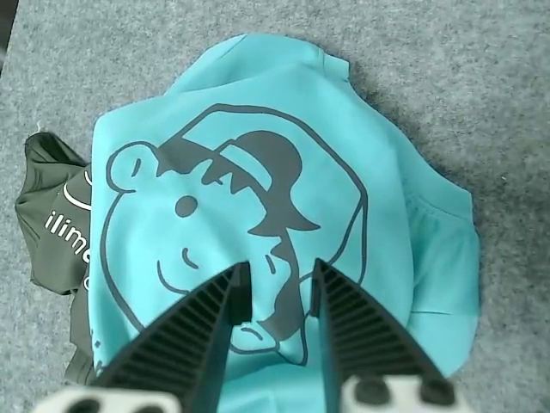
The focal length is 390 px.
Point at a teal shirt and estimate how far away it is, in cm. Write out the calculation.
Pixel: (260, 163)
Edge pixels: (91, 223), (472, 223)
Size in pixels = 472 - 91 = 381 px
Actual size ≈ 20.0 cm
Depth = focal length × actual size / size in pixels = 390 × 20.0 / 381 = 20.5 cm
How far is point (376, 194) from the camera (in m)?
0.20
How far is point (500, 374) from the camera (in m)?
0.23
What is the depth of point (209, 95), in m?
0.20
